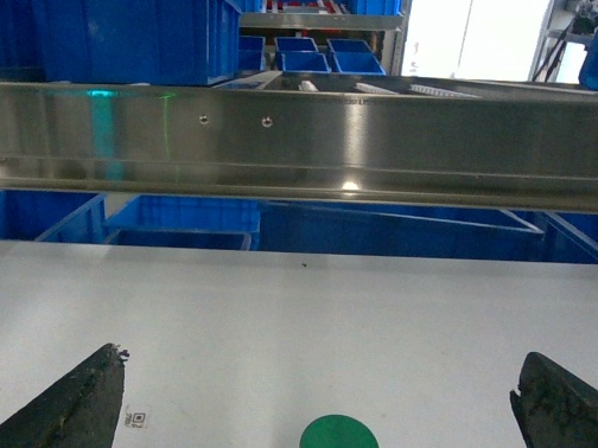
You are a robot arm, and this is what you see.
Measured in 3D, the distance from the spot at x=286, y=261 to the spot at x=279, y=333 is 119 mm.
The camera sees the spot at x=474, y=295 at a depth of 471 mm.
From the viewpoint of this photo, the spot at x=354, y=373 is 365 mm away.
From the spot at x=169, y=318 to the spot at x=354, y=373 it is 168 mm.
Between the spot at x=11, y=40 and the spot at x=484, y=353, the greater distance from the camera belongs to the spot at x=11, y=40.
The distance from the spot at x=484, y=353 to the spot at x=474, y=295 is 86 mm.
In the comparison between the spot at x=169, y=318 and the spot at x=286, y=261, the closer to the camera is the spot at x=169, y=318.
